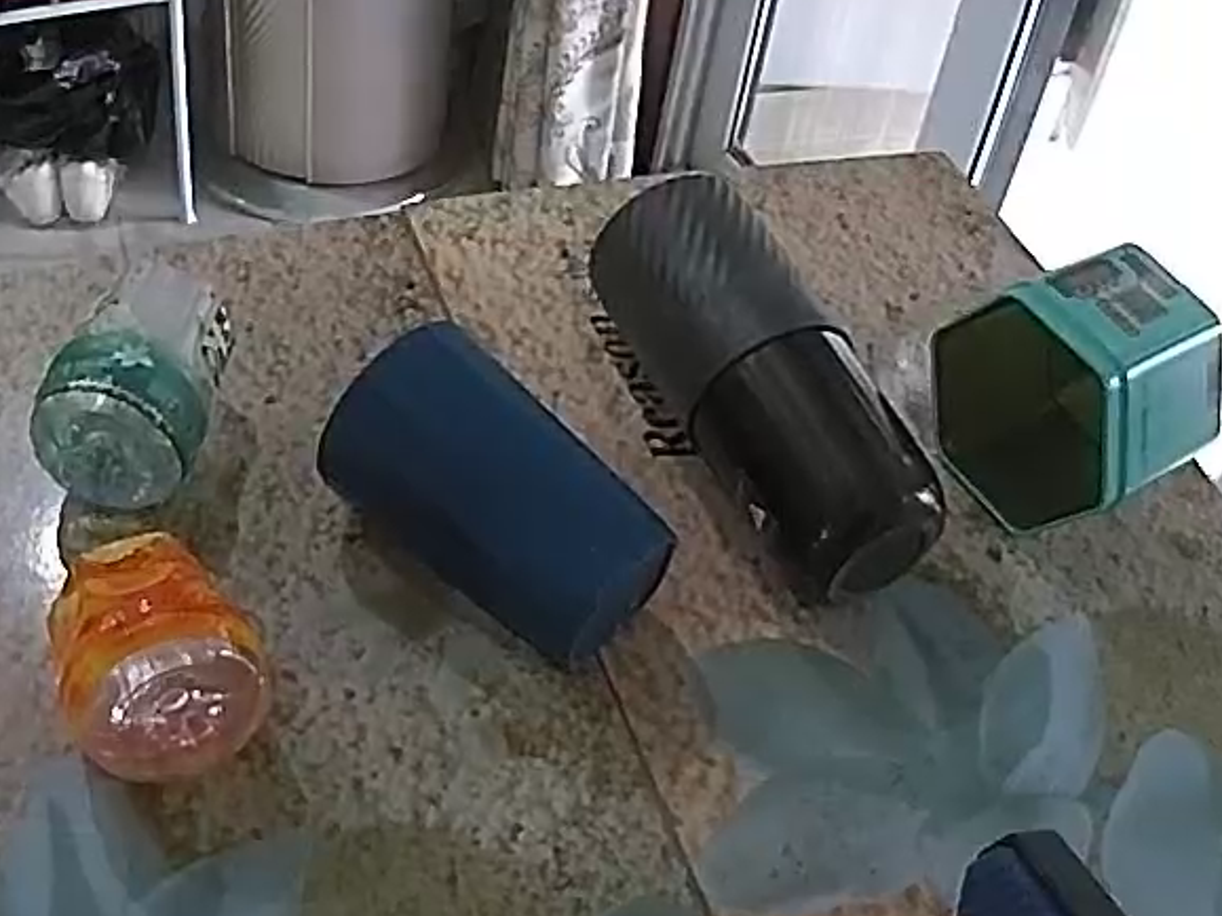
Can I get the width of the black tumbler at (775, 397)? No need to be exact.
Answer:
about 3 in
